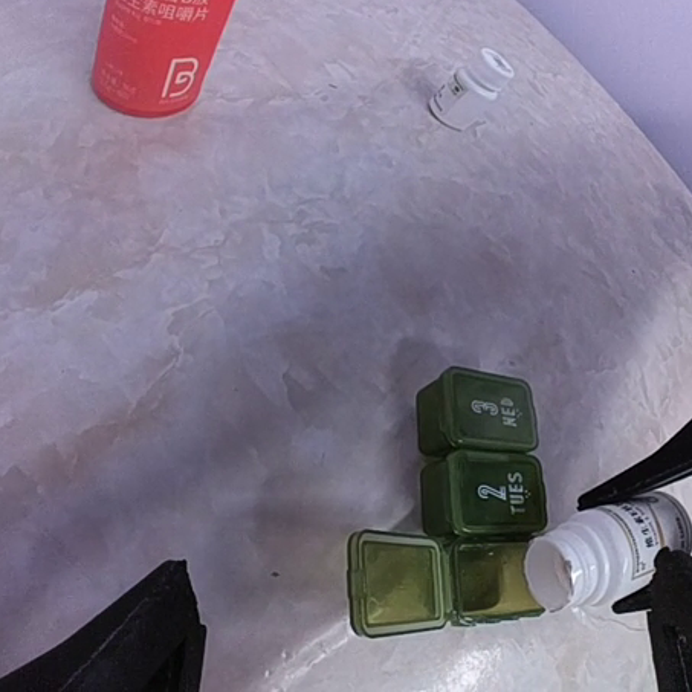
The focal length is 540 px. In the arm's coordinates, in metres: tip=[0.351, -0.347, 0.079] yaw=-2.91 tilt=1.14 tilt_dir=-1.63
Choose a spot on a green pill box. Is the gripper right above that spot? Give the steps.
Green pill box: at (478, 410)
Spot straight below the gripper: (347, 606)
Gap right in the picture ≈ 0.049 m
Gap up in the picture ≈ 0.069 m
Picture right, in the arm's axes = (cos(yaw), sin(yaw)) = (cos(-2.91), sin(-2.91)) = (-0.973, -0.230)
Picture up, in the arm's axes = (-sin(yaw), cos(yaw)) = (0.230, -0.973)
Move = gap right × picture right + gap up × picture up = 0.049 × (-0.973, -0.230) + 0.069 × (0.230, -0.973) = (-0.032, -0.078) m
Target = tip + move = (0.351, -0.347) + (-0.032, -0.078) = (0.319, -0.425) m
Length of the move = √((-0.032)² + (-0.078)²) = 0.084 m
Lined up (within 0.02 m)? 0.084 ≥ 0.02, so no
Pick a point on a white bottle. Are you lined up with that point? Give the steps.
White bottle: at (593, 561)
Spot straight below the gripper: (347, 606)
Gap right in the picture ≈ 0.071 m
Gap up in the picture ≈ 0.012 m
Picture right, in the arm's axes = (cos(yaw), sin(yaw)) = (cos(-2.91), sin(-2.91)) = (-0.973, -0.230)
Picture up, in the arm's axes = (-sin(yaw), cos(yaw)) = (0.230, -0.973)
Move = gap right × picture right + gap up × picture up = 0.071 × (-0.973, -0.230) + 0.012 × (0.230, -0.973) = (-0.066, -0.028) m
Target = tip + move = (0.351, -0.347) + (-0.066, -0.028) = (0.285, -0.375) m
Length of the move = √((-0.066)² + (-0.028)²) = 0.072 m
Lined up (within 0.02 m)? 0.072 ≥ 0.02, so no
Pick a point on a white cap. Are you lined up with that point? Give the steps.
White cap: at (492, 72)
Spot straight below the gripper: (347, 606)
Gap right in the picture ≈ 0.065 m
Gap up in the picture ≈ 0.272 m
Picture right, in the arm's axes = (cos(yaw), sin(yaw)) = (cos(-2.91), sin(-2.91)) = (-0.973, -0.230)
Picture up, in the arm's axes = (-sin(yaw), cos(yaw)) = (0.230, -0.973)
Move = gap right × picture right + gap up × picture up = 0.065 × (-0.973, -0.230) + 0.272 × (0.230, -0.973) = (-0.001, -0.280) m
Target = tip + move = (0.351, -0.347) + (-0.001, -0.280) = (0.350, -0.627) m
Length of the move = √((-0.001)² + (-0.280)²) = 0.280 m
Lined up (within 0.02 m)? 0.280 ≥ 0.02, so no
